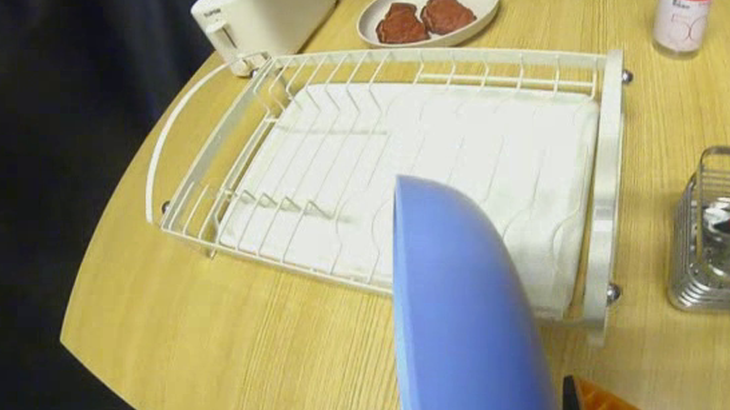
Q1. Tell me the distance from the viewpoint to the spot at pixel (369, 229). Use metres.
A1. Around 0.380 metres

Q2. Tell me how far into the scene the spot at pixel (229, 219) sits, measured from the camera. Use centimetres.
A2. Around 45.7 centimetres

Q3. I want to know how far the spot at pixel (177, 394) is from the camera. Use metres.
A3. Around 0.379 metres

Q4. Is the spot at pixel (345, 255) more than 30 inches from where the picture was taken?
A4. No

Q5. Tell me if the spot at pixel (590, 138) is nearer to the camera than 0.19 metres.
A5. No

